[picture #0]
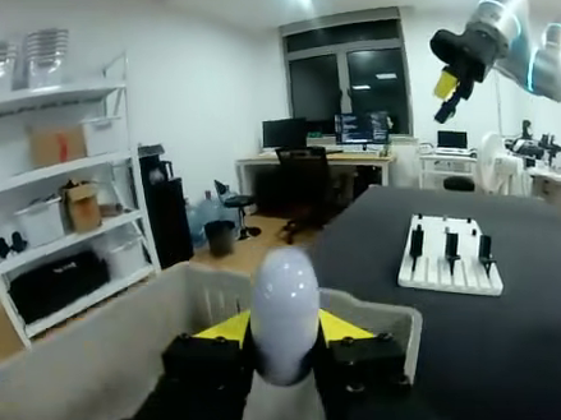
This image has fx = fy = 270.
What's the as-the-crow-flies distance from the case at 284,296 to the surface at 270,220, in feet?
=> 9.9
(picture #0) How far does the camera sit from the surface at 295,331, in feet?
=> 0.3
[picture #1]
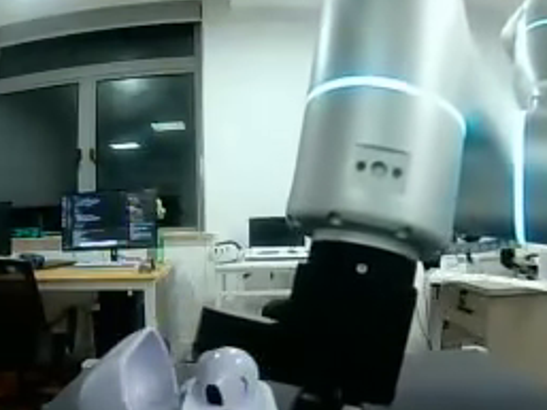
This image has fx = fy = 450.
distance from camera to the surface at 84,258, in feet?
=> 7.8
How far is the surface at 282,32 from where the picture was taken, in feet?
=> 9.6
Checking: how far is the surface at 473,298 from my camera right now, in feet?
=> 5.0
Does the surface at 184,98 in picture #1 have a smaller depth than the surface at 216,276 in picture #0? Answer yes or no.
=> no
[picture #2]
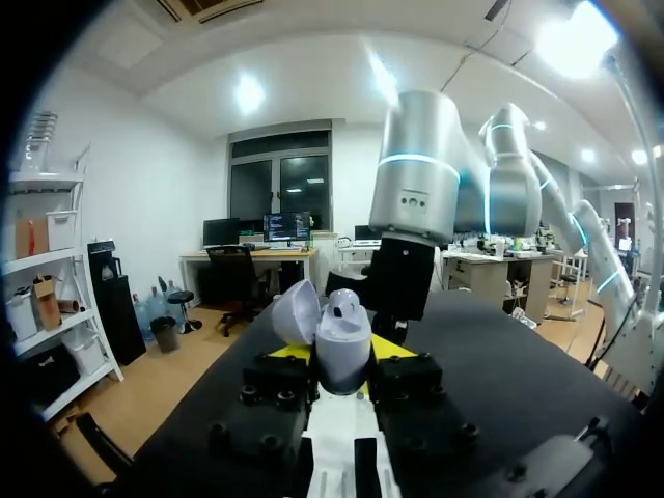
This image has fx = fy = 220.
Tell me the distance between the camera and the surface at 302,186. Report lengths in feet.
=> 9.7
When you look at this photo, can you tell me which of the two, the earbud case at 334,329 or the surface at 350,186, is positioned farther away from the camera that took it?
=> surface at 350,186
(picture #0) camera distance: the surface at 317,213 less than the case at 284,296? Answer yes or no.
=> no
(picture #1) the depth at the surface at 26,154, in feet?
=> 9.6
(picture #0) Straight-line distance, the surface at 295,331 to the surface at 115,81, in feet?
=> 6.2
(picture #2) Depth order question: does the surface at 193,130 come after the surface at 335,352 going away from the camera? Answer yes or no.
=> yes
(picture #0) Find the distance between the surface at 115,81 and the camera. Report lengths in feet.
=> 4.5
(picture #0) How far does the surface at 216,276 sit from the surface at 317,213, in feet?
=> 8.6
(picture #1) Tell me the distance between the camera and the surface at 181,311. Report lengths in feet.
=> 8.8
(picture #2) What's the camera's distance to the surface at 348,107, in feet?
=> 7.6
